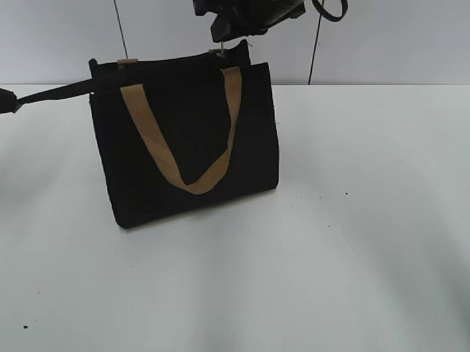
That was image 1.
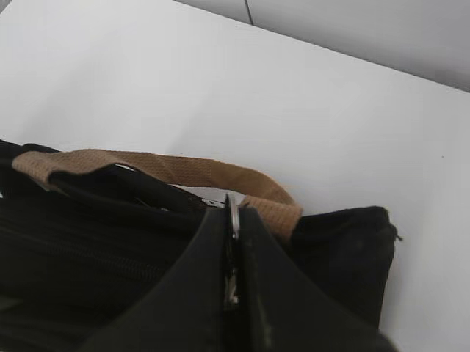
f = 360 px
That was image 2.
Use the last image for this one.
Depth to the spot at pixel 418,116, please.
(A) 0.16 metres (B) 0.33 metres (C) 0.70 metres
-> B
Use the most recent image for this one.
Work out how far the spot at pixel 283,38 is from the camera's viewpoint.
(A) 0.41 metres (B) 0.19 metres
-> A
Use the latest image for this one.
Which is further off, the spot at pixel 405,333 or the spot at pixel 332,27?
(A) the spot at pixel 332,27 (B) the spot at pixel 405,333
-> A
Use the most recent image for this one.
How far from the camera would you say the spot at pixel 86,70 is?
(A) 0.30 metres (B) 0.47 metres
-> B
